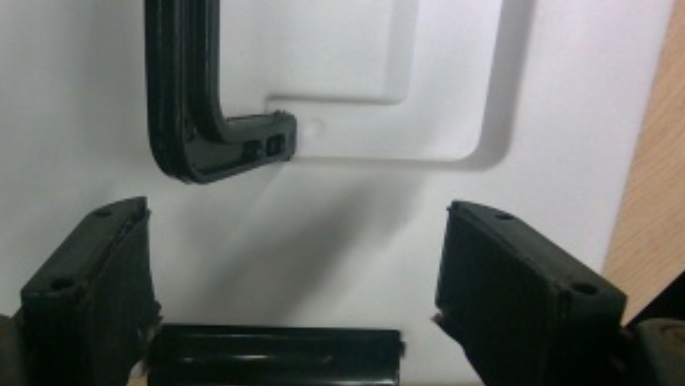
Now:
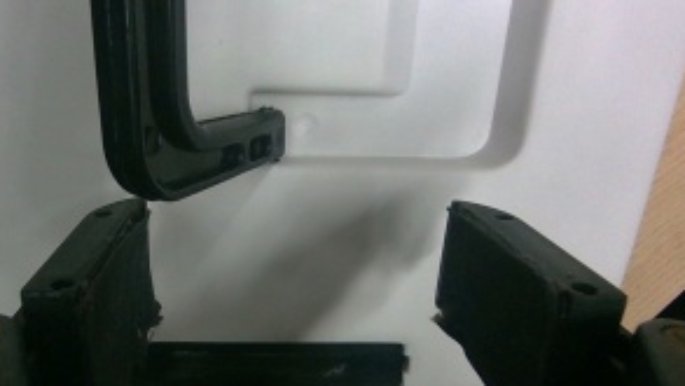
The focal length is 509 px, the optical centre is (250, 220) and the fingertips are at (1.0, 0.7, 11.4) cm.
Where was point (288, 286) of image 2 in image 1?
[295, 273]
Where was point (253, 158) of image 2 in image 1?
[268, 154]
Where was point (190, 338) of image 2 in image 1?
[202, 320]
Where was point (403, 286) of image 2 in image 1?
[399, 276]
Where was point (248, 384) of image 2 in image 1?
[257, 365]
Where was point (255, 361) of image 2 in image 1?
[263, 343]
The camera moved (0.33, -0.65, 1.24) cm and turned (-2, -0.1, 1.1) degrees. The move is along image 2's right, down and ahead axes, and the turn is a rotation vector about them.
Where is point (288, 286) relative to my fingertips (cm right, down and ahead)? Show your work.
Same point in image 1: (295, 273)
Lens distortion: small
Corrected for the turn = (295, 273) rotated by (2, 0.1, -1.1) degrees = (297, 254)
Parallax in y = 254 - 286 = -32 px
Pixels from centre = 254 - 220 = 34 px
Depth = (focal length · move down - pixels from centre · move ahead) / parallax = (509 · (-0.65) - 34 · 1.24) / (-32) = (-330.85 - 42.16) / (-32) = -373.01 / (-32) = 11.7 cm
Right of the camera = (x - centre x) · depth / focal length = (288 - 250) · 11.7 / 509 = 0.9 cm
Down from the camera = (y - centre y) · depth / focal length = (286 - 220) · 11.7 / 509 = 1.5 cm
Offset = (right, down, depth) - fingertips = (0.9, 1.5, 11.7) - (1.0, 0.7, 11.4) = (-0.1, 0.8, 0.3) cm
Would closing now pinch that exact spot? yes
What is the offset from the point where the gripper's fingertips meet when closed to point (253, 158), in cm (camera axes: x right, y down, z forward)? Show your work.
Same point in image 1: (268, 154)
Lens distortion: small
Corrected for the turn = (268, 154) rotated by (2, 0.1, -1.1) degrees = (268, 135)
Parallax in y = 135 - 158 = -23 px
Pixels from centre = 135 - 220 = -85 px
Depth = (focal length · move down - pixels from centre · move ahead) / parallax = (509 · (-0.65) - (-85) · 1.24) / (-23) = (-330.85 - (-105.4)) / (-23) = -225.45 / (-23) = 9.8 cm
Right of the camera = (x - centre x) · depth / focal length = (253 - 250) · 9.8 / 509 = 0.1 cm
Down from the camera = (y - centre y) · depth / focal length = (158 - 220) · 9.8 / 509 = -1.2 cm
Offset = (right, down, depth) - fingertips = (0.1, -1.2, 9.8) - (1.0, 0.7, 11.4) = (-0.9, -1.9, -1.6) cm
Would closing now pinch that exact spot? no
